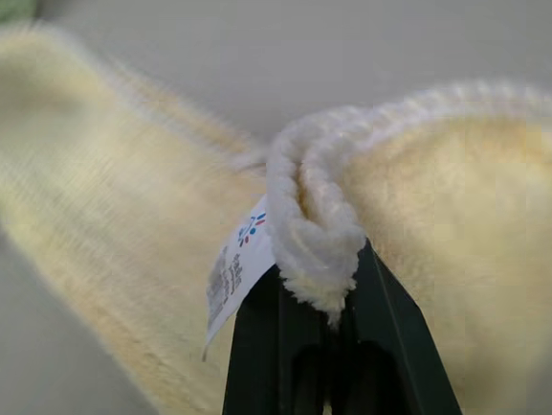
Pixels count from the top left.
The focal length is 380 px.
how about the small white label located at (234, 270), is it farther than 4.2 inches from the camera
no
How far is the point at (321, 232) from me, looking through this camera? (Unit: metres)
Roughly 0.068 metres.
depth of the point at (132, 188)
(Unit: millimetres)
Somewhere near 193 millimetres.
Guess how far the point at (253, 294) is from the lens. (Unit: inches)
The depth is 2.5 inches.
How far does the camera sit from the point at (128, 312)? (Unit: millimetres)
154 millimetres, roughly.
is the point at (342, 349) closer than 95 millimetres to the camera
yes
